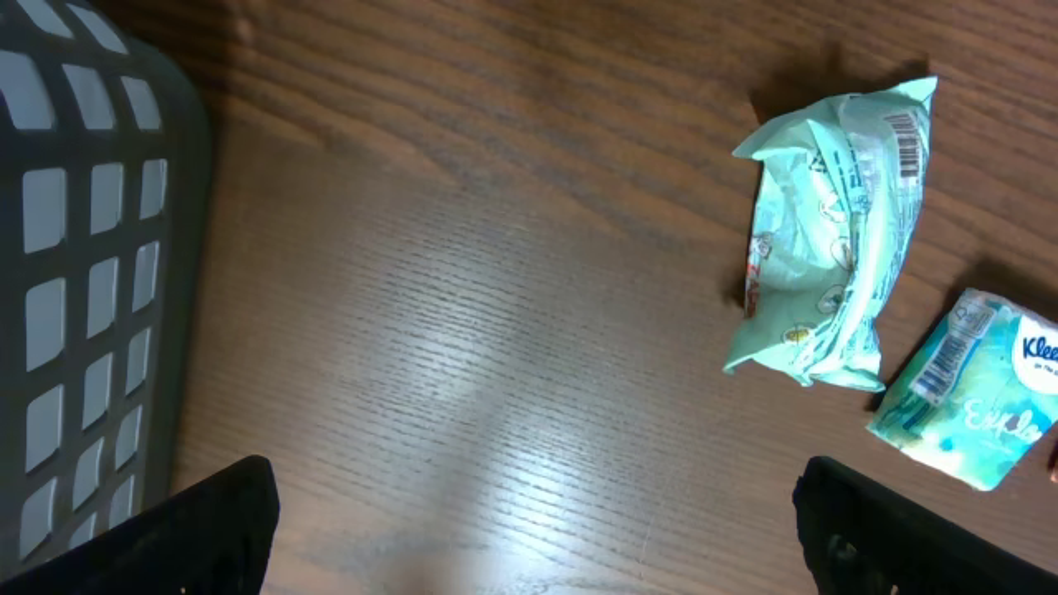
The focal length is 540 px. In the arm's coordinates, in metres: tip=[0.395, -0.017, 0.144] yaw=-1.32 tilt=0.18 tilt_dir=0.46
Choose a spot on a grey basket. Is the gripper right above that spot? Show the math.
Grey basket: at (104, 134)
Where the gripper would land: (544, 280)
Error right in the image ≈ -0.131 m
Error up in the image ≈ 0.061 m
Image right, in the arm's axes = (cos(yaw), sin(yaw)) = (cos(-1.32), sin(-1.32)) = (0.248, -0.969)
Image up, in the arm's axes = (-sin(yaw), cos(yaw)) = (0.969, 0.248)
Move = error right × image right + error up × image up = -0.131 × (0.248, -0.969) + 0.061 × (0.969, 0.248) = (0.027, 0.142) m
Target = tip + move = (0.395, -0.017) + (0.027, 0.142) = (0.422, 0.125) m
Distance to move = √(0.027² + 0.142²) = 0.145 m
Lined up (within 0.02 m)? 0.145 ≥ 0.02, so no
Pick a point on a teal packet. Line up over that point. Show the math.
Teal packet: at (843, 151)
Where the gripper would land: (544, 280)
Error right in the image ≈ 0.103 m
Error up in the image ≈ 0.058 m
Image right, in the arm's axes = (cos(yaw), sin(yaw)) = (cos(-1.32), sin(-1.32)) = (0.248, -0.969)
Image up, in the arm's axes = (-sin(yaw), cos(yaw)) = (0.969, 0.248)
Move = error right × image right + error up × image up = 0.103 × (0.248, -0.969) + 0.058 × (0.969, 0.248) = (0.082, -0.085) m
Target = tip + move = (0.395, -0.017) + (0.082, -0.085) = (0.477, -0.102) m
Distance to move = √(0.082² + (-0.085)²) = 0.118 m
Lined up to begin with (within 0.02 m)? 0.118 ≥ 0.02, so no
